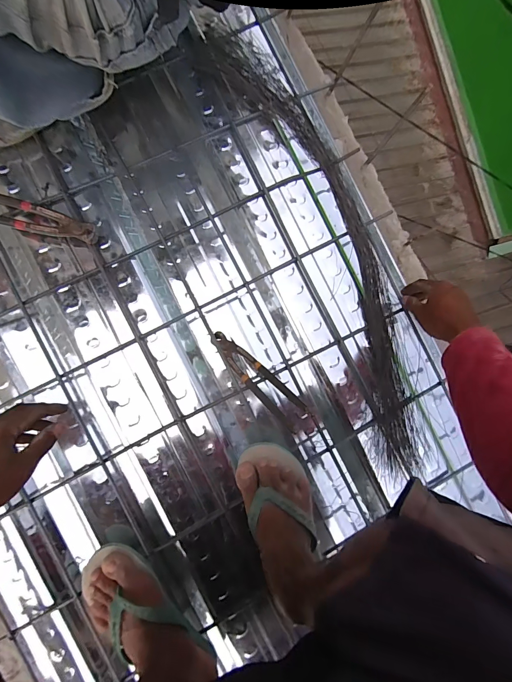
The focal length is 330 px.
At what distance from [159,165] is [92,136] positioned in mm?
123

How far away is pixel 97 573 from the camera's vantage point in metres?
0.507

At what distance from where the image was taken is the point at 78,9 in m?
0.348

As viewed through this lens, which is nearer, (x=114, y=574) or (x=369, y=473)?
(x=114, y=574)

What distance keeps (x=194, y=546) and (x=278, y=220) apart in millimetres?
572

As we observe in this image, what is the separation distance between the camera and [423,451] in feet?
1.925

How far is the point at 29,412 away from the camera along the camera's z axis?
0.411 metres

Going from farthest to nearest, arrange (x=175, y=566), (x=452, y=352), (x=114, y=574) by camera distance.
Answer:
(x=175, y=566) → (x=114, y=574) → (x=452, y=352)

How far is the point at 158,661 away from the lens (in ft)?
1.502

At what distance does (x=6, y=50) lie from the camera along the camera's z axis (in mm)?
386

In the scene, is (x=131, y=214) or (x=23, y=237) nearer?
(x=23, y=237)

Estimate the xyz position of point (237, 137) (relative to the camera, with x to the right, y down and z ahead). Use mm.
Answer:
(-33, -357, 583)

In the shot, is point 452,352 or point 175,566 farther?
point 175,566

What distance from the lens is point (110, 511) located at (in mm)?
563

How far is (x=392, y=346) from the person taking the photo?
0.586 m

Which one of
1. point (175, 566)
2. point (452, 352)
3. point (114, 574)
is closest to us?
point (452, 352)

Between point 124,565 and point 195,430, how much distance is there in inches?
8.86

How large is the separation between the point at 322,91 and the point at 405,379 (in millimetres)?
582

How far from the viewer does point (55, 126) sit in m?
0.564

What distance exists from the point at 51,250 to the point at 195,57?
1.372 ft

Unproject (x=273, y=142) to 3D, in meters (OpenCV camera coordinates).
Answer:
(0.032, -0.356, 0.596)

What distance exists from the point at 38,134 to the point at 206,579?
2.593 ft

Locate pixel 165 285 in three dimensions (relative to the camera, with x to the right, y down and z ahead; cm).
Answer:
(-16.2, -10.0, 59.9)
